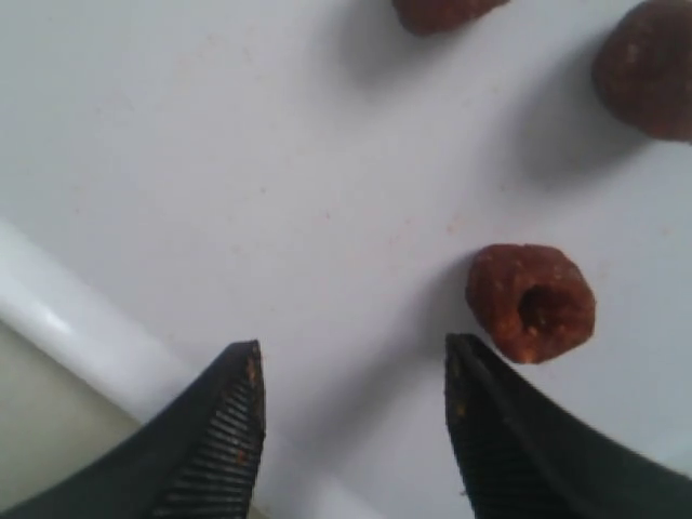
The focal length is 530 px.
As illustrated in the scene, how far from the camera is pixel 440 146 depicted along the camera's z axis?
12.1 centimetres

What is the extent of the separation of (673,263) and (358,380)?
3.30 inches

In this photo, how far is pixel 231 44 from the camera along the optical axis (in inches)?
4.63

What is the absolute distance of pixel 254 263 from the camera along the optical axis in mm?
138

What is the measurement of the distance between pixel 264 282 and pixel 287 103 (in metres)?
0.047

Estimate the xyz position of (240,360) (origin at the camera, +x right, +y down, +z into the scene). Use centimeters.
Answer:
(-2.0, 2.5, 10.4)

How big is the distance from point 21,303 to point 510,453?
12.8 cm

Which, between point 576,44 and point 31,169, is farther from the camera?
point 31,169

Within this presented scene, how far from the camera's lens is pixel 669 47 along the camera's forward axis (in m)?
0.089

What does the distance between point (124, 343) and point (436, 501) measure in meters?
0.104

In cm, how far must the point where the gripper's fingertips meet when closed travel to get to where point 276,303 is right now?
3.3

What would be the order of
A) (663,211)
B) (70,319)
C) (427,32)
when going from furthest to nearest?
(70,319) > (663,211) > (427,32)

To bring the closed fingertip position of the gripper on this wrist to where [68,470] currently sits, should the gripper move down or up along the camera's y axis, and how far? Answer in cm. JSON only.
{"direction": "down", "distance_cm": 4.4}

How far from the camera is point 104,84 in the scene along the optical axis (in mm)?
124

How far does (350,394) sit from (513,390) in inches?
2.76

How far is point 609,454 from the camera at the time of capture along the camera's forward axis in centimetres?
7.1

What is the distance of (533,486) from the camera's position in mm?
69

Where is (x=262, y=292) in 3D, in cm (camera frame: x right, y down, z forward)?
(-2.2, 1.5, 14.1)

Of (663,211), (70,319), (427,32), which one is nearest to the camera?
(427,32)

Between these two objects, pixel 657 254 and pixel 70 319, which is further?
pixel 70 319

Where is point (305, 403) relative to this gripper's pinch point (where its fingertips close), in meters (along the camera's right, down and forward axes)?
(-0.013, 0.017, 0.035)

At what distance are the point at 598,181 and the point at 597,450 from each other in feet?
0.224

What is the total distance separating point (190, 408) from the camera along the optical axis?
0.087 metres

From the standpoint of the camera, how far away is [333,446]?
0.522 feet

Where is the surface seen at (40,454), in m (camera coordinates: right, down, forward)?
(-0.097, 0.070, 0.171)

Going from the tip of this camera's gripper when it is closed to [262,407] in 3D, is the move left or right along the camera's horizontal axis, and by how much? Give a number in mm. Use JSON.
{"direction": "left", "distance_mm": 20}
